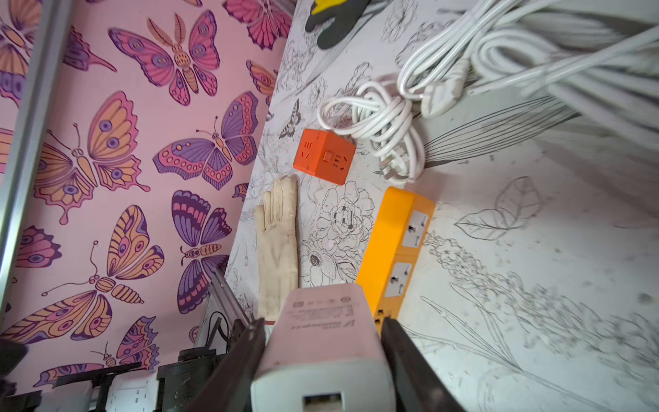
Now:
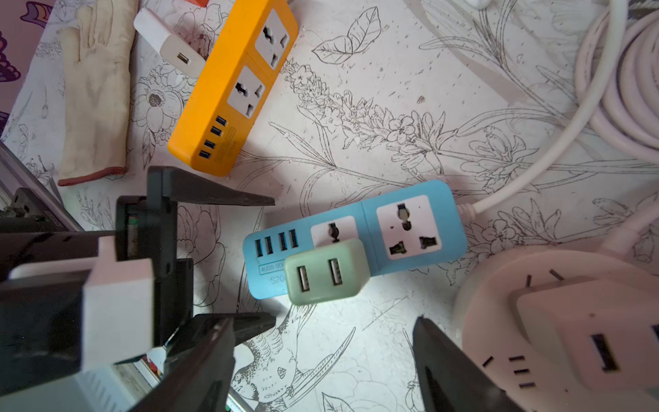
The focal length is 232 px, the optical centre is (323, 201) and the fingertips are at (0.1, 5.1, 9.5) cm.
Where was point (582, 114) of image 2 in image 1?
out of view
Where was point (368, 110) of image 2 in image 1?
[551, 301]
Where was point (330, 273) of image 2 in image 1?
out of view
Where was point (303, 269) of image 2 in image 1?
out of view
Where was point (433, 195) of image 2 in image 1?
out of view
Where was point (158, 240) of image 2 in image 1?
out of view
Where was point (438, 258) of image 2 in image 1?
out of view
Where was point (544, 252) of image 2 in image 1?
out of view
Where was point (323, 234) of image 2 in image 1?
out of view
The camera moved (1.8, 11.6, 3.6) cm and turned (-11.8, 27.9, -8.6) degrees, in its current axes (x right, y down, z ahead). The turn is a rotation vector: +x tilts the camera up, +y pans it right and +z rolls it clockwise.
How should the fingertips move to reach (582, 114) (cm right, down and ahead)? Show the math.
Same point in image 1: out of view, so can't triangulate
Depth by eye ≈ 14.4 cm
Right of the camera ≈ 16.2 cm
Down from the camera ≈ -5.0 cm
From the fingertips = (right, down, depth) - fingertips = (16.2, -5.0, 14.4) - (0.1, 5.1, 9.5) = (16.1, -10.1, 4.9) cm
Between the fingers? no
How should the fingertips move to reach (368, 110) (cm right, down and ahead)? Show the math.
Same point in image 1: (551, 301)
Lens distortion: small, but non-square pixels can throw off triangulation
Depth by eye ≈ 20.1 cm
Right of the camera ≈ 3.9 cm
Down from the camera ≈ -7.4 cm
From the fingertips = (right, down, depth) - fingertips = (3.9, -7.4, 20.1) - (0.1, 5.1, 9.5) = (3.8, -12.5, 10.6) cm
Between the fingers? no
